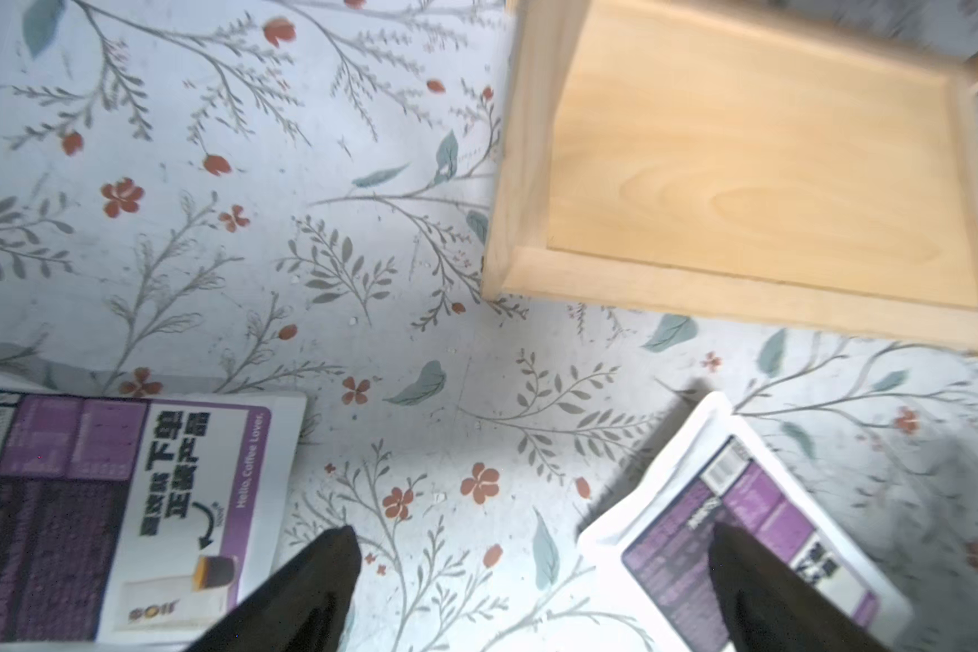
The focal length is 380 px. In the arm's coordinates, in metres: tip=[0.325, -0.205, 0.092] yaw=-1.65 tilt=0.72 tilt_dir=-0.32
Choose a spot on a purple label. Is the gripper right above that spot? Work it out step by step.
Purple label: pixel (132, 509)
Where the gripper would land: (495, 495)
Error right in the picture ~ -0.132 m
Error up in the picture ~ 0.002 m
Picture right, in the arm's axes = (cos(yaw), sin(yaw)) = (cos(-1.65), sin(-1.65)) = (-0.079, -0.997)
Picture up, in the arm's axes = (-sin(yaw), cos(yaw)) = (0.997, -0.079)
Move = error right * picture right + error up * picture up = -0.132 * (-0.079, -0.997) + 0.002 * (0.997, -0.079) = (0.012, 0.131) m
Target = tip + move = (0.325, -0.205) + (0.012, 0.131) = (0.337, -0.074) m
Distance to move = sqrt(0.012**2 + 0.131**2) = 0.132 m
Lined up (within 0.02 m)? 0.132 >= 0.02, so no
